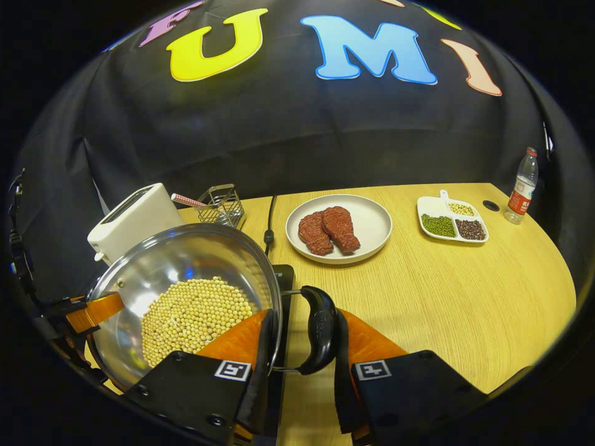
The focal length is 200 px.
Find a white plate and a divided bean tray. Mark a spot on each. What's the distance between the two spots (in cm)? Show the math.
White plate: at (372, 223), depth ~ 39.1 cm
Divided bean tray: at (431, 205), depth ~ 39.5 cm
Offset across the image ~ 16.6 cm
Depth offset = 39.5 - 39.1 = 0.4 cm
Distance = sqrt(offset across the image**2 + depth offset**2) = sqrt(16.6**2 + 0.4**2) = 16.6 cm
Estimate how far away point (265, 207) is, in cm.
51.1
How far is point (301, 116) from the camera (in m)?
0.442
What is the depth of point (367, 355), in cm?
7.6
